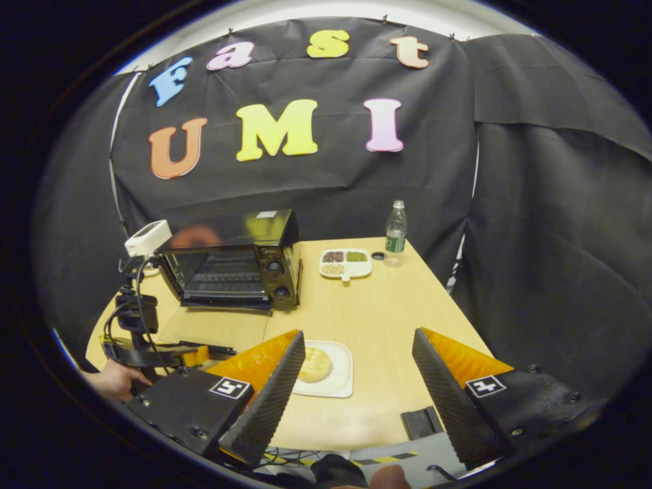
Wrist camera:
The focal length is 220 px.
How far into the scene is the point at <458, 203>, counting from the camera? -> 88.2 centimetres
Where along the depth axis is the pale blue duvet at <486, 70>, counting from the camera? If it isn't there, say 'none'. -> none
Which is nearer in depth, the point at <252, 221> or the point at <360, 185>? -> The point at <252, 221>
Where in the image can you see a plate? If it isn't there, say 'none'. -> <336, 380>
